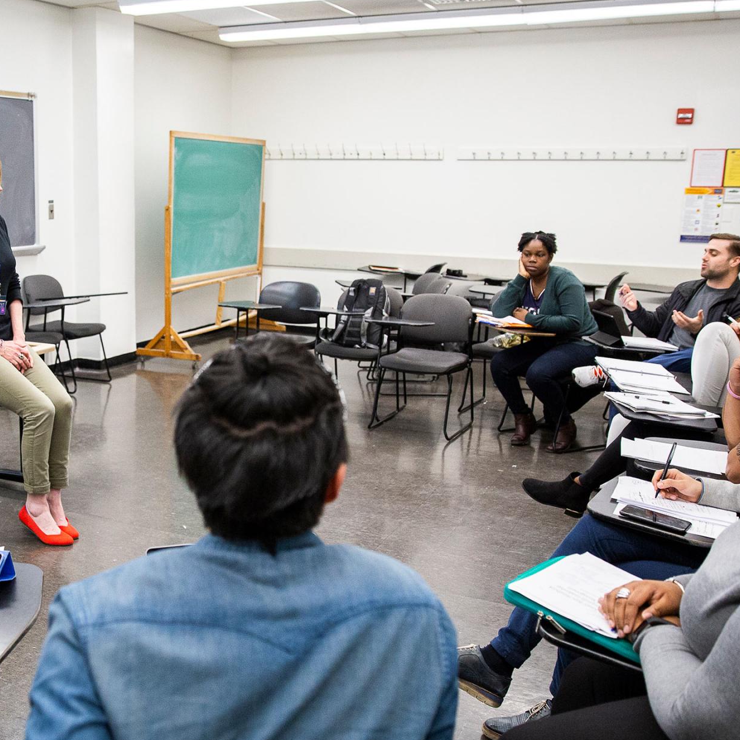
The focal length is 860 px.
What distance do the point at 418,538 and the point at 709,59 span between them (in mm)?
5256

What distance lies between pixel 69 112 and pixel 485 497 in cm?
452

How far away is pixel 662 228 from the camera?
7.42 m

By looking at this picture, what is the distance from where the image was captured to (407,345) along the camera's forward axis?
620 centimetres

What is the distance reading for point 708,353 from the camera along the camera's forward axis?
3.40 metres

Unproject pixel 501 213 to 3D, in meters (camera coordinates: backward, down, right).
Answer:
(-7.97, -1.42, 1.20)

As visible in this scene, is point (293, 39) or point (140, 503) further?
point (293, 39)

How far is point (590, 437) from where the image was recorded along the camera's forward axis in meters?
5.58

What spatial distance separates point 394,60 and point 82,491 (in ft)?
18.2

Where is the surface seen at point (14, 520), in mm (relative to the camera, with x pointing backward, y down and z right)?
(-3765, 671, -1583)

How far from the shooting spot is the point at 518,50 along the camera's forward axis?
7706 mm

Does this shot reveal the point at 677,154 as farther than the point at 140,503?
Yes

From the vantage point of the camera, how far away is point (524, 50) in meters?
7.68

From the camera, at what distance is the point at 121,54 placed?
22.2 ft

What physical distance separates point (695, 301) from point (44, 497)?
3.52 metres

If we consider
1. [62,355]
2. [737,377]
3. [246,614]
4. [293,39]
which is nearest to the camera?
[246,614]

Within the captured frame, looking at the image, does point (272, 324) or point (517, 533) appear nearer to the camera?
point (517, 533)

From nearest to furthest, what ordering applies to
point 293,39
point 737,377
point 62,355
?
point 737,377
point 62,355
point 293,39

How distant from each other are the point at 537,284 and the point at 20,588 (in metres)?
4.31

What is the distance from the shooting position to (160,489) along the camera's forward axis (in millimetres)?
4243

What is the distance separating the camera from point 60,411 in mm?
3581

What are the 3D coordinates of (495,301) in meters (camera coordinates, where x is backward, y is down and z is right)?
(-5.60, -0.44, 0.81)

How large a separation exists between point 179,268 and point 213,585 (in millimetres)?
6828
